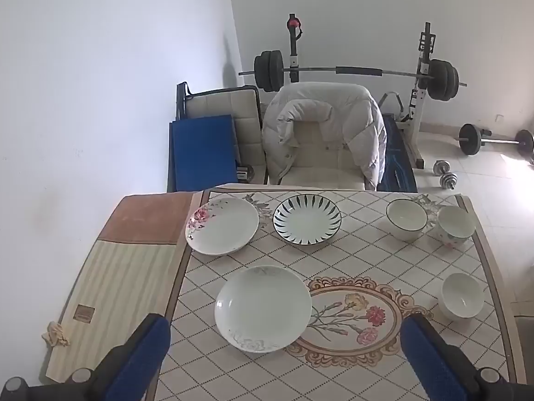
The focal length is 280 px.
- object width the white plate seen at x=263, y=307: 21.5 centimetres
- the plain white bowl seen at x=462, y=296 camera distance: 56.9 centimetres
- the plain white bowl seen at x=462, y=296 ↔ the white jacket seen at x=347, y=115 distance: 91.6 centimetres
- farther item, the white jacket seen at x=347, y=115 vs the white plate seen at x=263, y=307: the white jacket
